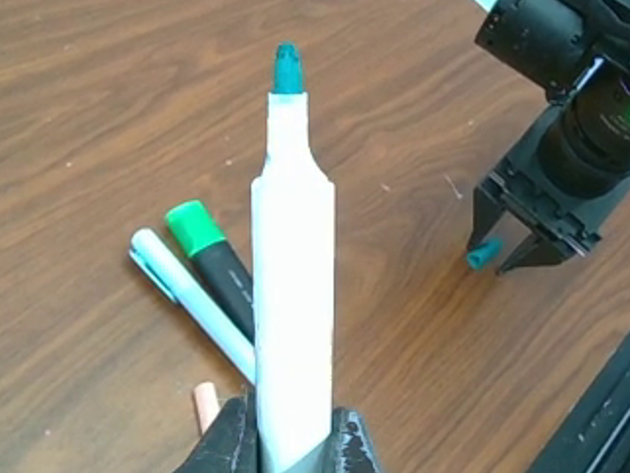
Which of these is closer to the viewer: the spot at pixel (x=103, y=263) or the spot at pixel (x=69, y=85)?
the spot at pixel (x=103, y=263)
Which is at a greater distance from the camera, the spot at pixel (x=260, y=436) or the spot at pixel (x=487, y=464)?
the spot at pixel (x=487, y=464)
Is distance camera to the spot at pixel (x=587, y=36) smaller than 80 cm? (Y/N)
Y
Along the viewing direction, how far away is the spot at pixel (x=583, y=112)? No need to be exact.
around 42 cm
Guess how far the spot at pixel (x=148, y=428) is from the lens. No need to be exact.
around 40 cm
